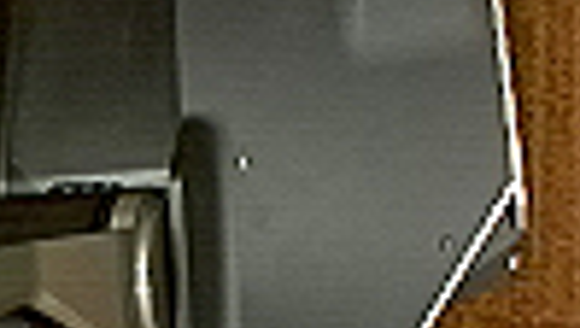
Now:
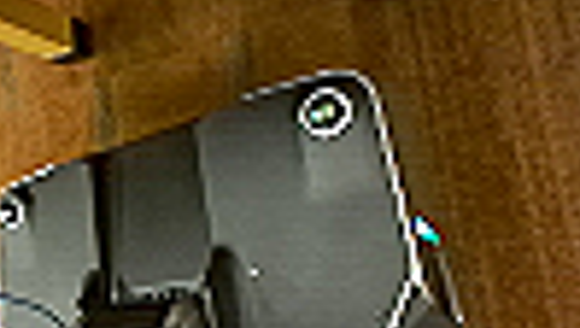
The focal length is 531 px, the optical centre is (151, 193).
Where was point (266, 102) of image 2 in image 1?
out of view
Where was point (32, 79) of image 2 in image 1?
out of view
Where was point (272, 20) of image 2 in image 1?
out of view
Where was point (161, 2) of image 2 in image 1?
out of view
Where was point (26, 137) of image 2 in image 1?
out of view
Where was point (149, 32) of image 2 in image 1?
out of view
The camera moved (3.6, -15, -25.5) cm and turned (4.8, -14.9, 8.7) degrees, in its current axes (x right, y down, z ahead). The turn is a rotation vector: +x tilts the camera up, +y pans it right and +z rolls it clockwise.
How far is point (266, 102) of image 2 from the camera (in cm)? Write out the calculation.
Same point in image 1: out of view, so can't triangulate
Depth ≈ 64.6 cm
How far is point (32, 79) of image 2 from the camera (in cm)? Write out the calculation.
Same point in image 1: out of view, so can't triangulate
Depth ≈ 126.7 cm
